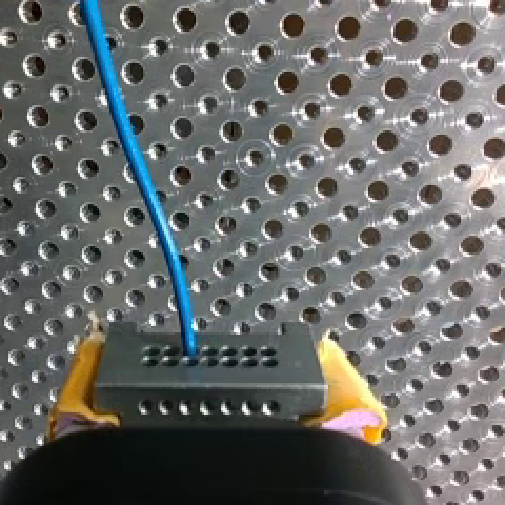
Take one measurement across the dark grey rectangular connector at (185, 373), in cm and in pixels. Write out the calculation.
Actual size ≈ 4.0 cm
Edges: (97, 373), (320, 373)
Apparent size = 320 - 97 = 223 px
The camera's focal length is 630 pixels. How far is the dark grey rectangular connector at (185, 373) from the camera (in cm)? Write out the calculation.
Distance = focal length · actual size / apparent size = 630 · 4.0 / 223 = 11.3 cm
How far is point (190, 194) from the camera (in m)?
0.267
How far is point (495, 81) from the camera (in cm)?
23.2
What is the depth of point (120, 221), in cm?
27.7
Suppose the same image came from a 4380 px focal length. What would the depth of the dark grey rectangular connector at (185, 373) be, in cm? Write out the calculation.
Distance = focal length · actual size / apparent size = 4380 · 4.0 / 223 = 78.6 cm
